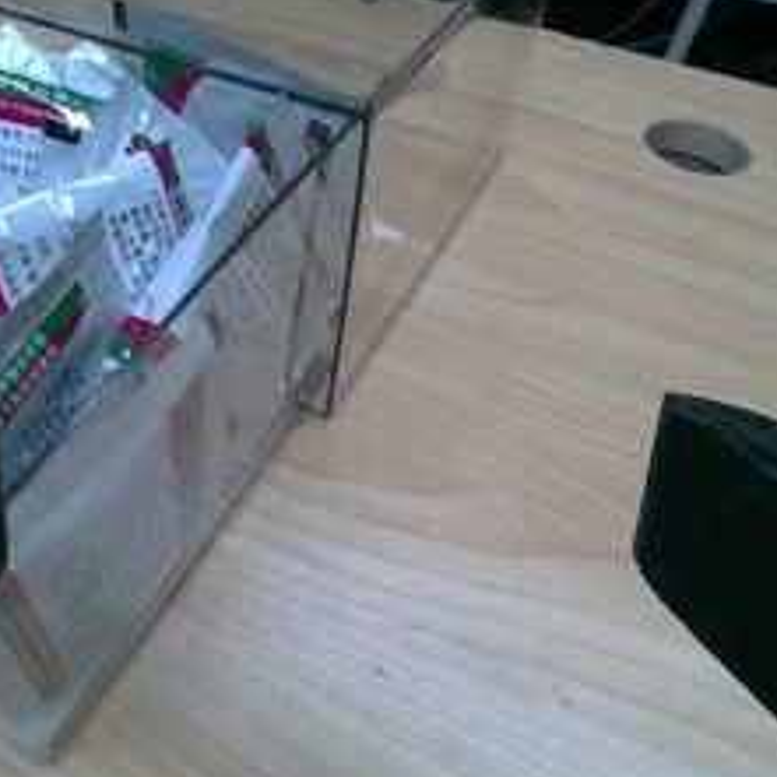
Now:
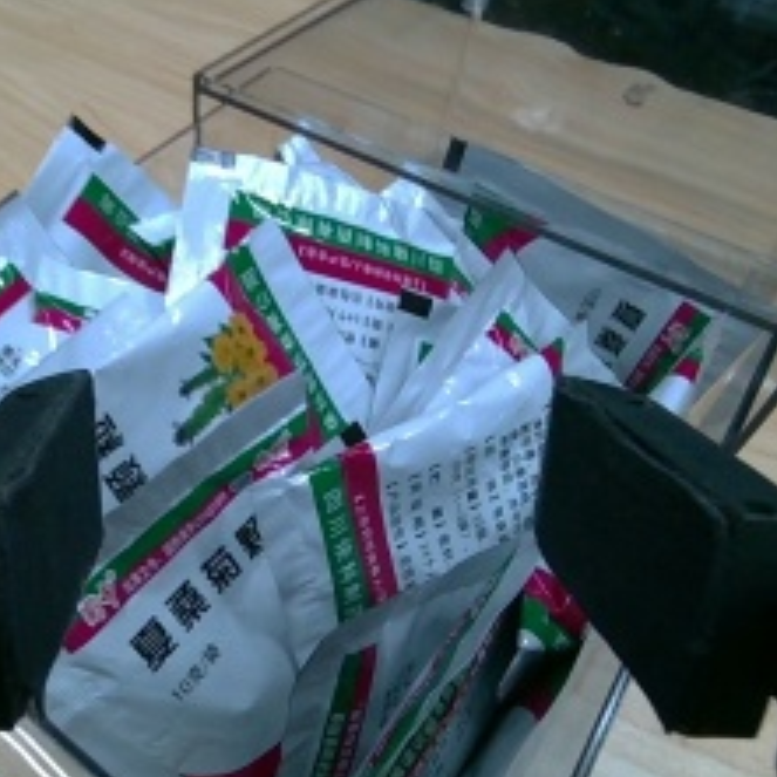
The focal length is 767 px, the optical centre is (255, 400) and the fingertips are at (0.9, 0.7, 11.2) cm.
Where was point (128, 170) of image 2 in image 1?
out of view
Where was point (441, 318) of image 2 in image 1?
[85, 141]
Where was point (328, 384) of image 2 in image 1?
out of view
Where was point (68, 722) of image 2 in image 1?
out of view
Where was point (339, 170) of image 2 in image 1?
[8, 32]
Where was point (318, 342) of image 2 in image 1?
out of view
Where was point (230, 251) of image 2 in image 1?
out of view
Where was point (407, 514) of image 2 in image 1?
[25, 286]
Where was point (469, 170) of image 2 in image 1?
[137, 27]
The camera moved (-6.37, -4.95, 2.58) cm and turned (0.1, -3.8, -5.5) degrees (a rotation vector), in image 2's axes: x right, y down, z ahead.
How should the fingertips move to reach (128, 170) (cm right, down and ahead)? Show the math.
In image 1: out of view, so can't triangulate
Depth ≈ 18.1 cm
Right of the camera = (x − centre x) × depth / focal length = (128 − 255) × 18.1 / 767 = -3.0 cm
Down from the camera = (y − centre y) × depth / focal length = (170 − 400) × 18.1 / 767 = -5.4 cm
Offset = (right, down, depth) − fingertips = (-3.0, -5.4, 18.1) − (0.9, 0.7, 11.2) = (-3.9, -6.1, 6.9) cm
Between the fingers? no
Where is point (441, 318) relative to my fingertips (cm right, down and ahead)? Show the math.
In image 1: (85, 141)
Lens distortion: small
Corrected for the turn = (85, 141) rotated by (-0.1, 3.8, 5.5) degrees = (163, 133)
Disparity in x = 163 − 441 = -278 px
Pixels from centre = 163 − 255 = -92 px
Depth = (focal length × move right − pixels from centre × move ahead) / disparity = (767 × (-6.37) − (-92) × 2.58) / (-278) = (-4885.79 − (-237.36)) / (-278) = -4648.43 / (-278) = 16.7 cm
Right of the camera = (x − centre x) × depth / focal length = (441 − 255) × 16.7 / 767 = 4.0 cm
Down from the camera = (y − centre y) × depth / focal length = (318 − 400) × 16.7 / 767 = -1.8 cm
Offset = (right, down, depth) − fingertips = (4.0, -1.8, 16.7) − (0.9, 0.7, 11.2) = (3.1, -2.5, 5.5) cm
Between the fingers? no
